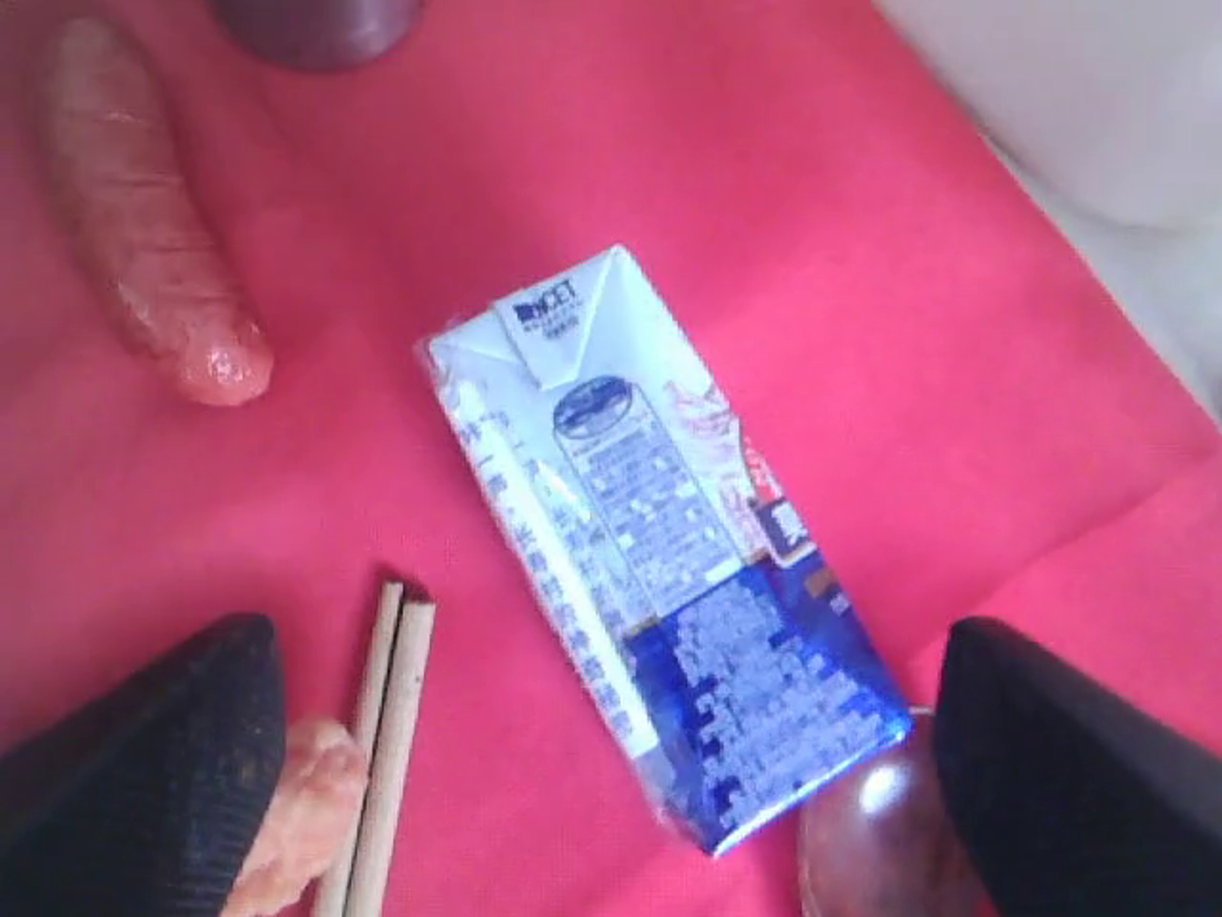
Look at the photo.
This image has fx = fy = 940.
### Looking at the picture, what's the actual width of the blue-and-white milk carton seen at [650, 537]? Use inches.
2.1 inches

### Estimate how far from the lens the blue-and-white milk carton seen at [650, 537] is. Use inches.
6.5 inches

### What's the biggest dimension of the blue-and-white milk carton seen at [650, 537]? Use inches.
4.1 inches

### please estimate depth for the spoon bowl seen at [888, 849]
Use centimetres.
19.3 centimetres

